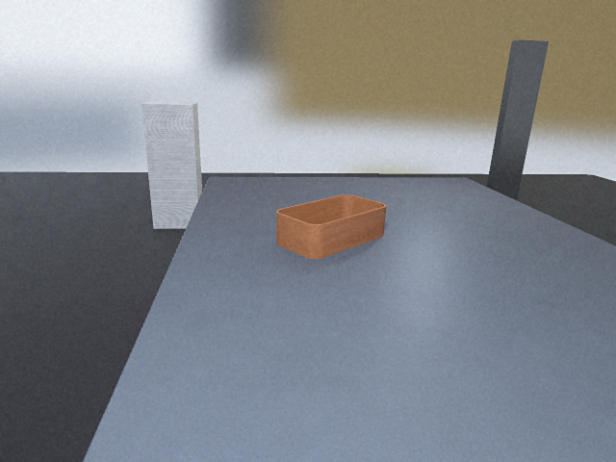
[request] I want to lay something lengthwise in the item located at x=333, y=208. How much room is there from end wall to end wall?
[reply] 206 millimeters
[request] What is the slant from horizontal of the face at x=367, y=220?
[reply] 90 degrees
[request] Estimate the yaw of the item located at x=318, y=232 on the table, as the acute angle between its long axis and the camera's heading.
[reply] 46 degrees
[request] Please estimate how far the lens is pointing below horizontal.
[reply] 19 degrees
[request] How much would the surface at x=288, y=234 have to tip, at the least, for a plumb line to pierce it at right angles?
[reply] 90 degrees
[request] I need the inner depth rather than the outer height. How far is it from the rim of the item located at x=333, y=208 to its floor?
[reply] 59 millimeters
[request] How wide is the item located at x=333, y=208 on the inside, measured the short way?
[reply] 110 millimeters
